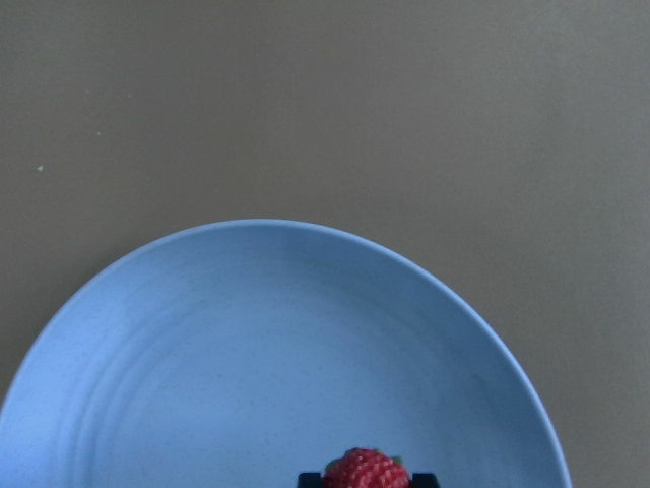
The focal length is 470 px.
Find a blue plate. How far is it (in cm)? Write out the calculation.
Location: (240, 351)
Edge pixels: (28, 353), (510, 353)
Size in pixels = 510 - 28 = 482 px
Actual size ≈ 20.4 cm
Depth = focal length × actual size / size in pixels = 470 × 20.4 / 482 = 19.9 cm
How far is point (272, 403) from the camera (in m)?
0.208
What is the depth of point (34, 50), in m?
0.242
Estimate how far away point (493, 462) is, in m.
0.191
